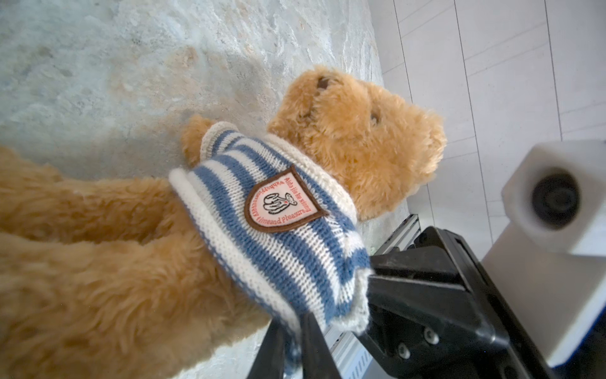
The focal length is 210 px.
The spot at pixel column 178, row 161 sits 0.190 m from the camera.
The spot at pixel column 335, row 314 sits 0.098 m from the camera.
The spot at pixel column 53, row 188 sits 0.104 m from the camera.
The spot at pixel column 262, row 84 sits 0.270 m from the camera.
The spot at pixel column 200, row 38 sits 0.218 m from the camera.
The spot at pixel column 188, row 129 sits 0.193 m from the camera.
